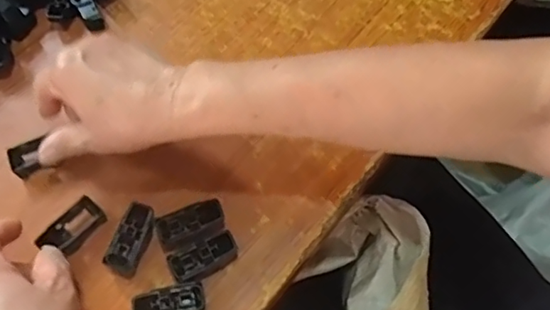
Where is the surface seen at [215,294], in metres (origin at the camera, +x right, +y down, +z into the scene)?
(-0.043, 0.102, 0.403)

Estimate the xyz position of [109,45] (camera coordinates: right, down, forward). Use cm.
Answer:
(-11.3, -7.4, 37.6)

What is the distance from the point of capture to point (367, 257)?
49.5 cm

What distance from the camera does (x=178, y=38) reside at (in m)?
0.501

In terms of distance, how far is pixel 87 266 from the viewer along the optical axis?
41.0 cm

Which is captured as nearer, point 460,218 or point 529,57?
point 529,57

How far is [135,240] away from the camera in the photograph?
404 mm

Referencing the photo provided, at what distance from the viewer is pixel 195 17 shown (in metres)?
0.514

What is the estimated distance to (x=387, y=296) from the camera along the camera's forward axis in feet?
1.550

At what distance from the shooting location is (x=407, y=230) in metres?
0.477

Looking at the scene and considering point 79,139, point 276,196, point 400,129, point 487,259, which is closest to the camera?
point 400,129

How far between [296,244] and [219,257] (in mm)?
61

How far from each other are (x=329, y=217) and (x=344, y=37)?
17.5 centimetres

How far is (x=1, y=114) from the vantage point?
0.468 m

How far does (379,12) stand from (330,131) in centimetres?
21.6

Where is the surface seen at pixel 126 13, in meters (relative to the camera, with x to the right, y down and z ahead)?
(-0.139, -0.133, 0.516)

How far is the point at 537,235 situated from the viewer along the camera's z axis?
28.63 inches

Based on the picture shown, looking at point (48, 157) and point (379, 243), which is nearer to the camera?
point (48, 157)

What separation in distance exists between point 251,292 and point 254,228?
0.049m

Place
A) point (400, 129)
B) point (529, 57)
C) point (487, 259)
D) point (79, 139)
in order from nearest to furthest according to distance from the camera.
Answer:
point (529, 57) → point (400, 129) → point (79, 139) → point (487, 259)

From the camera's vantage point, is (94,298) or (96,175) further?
(96,175)

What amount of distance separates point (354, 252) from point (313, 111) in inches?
8.63

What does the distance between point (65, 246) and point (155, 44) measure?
19.3cm
